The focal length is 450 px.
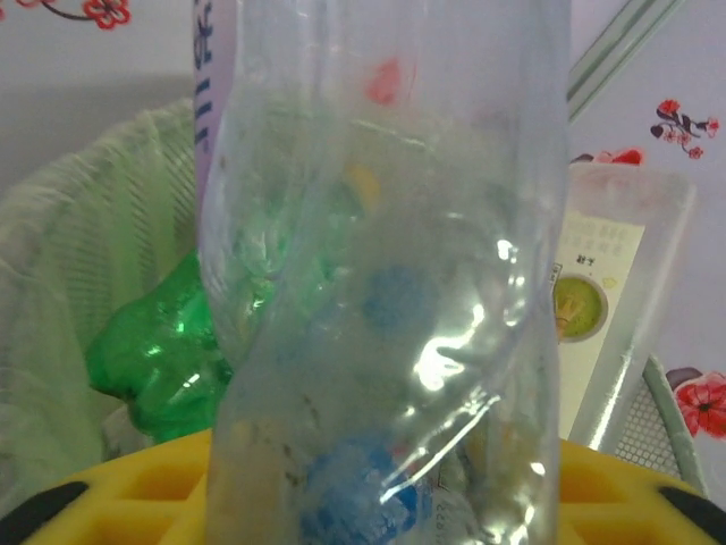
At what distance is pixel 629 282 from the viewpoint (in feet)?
0.58

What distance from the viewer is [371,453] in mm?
65

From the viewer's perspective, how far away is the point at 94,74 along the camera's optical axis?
247 millimetres

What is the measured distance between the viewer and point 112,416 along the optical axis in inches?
7.21

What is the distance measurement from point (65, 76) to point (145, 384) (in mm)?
182

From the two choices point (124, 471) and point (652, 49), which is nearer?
point (124, 471)

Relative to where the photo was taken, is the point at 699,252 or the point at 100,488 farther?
the point at 699,252

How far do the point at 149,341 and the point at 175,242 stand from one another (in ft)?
0.18

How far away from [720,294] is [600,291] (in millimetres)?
405

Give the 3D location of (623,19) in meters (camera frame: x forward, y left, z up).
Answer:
(0.467, -0.276, 0.267)

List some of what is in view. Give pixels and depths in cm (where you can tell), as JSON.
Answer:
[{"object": "held bottle", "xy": [386, 285]}, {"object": "green bottle", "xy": [160, 363], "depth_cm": 17.6}, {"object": "bin", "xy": [57, 239], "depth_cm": 12.6}]

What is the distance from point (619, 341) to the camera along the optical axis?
6.88 inches

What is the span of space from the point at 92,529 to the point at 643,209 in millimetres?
207

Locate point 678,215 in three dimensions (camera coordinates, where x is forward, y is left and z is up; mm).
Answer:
(179, -128, 23)

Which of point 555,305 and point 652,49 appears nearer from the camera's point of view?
point 555,305

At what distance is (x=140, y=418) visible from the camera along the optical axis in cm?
17.6

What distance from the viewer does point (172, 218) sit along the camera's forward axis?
0.655 ft

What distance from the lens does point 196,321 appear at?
18.3 cm
